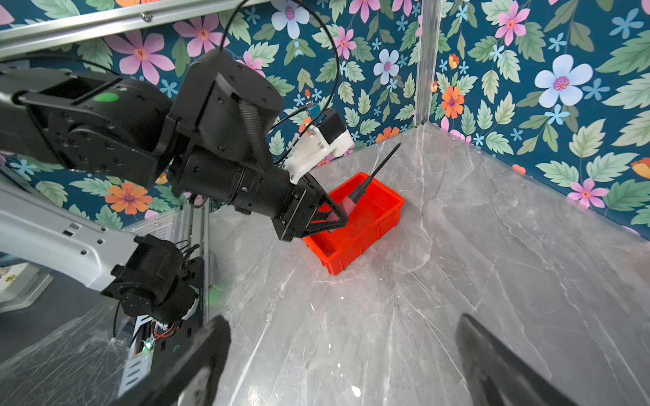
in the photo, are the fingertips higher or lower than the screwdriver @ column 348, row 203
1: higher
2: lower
2: lower
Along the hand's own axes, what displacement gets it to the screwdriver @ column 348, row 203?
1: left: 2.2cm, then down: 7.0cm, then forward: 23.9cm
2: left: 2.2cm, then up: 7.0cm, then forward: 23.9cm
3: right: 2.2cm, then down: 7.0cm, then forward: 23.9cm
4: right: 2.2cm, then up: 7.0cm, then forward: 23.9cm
3: right: 2.2cm, then down: 7.0cm, then forward: 23.9cm
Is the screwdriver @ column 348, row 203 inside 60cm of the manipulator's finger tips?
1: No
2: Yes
2: Yes
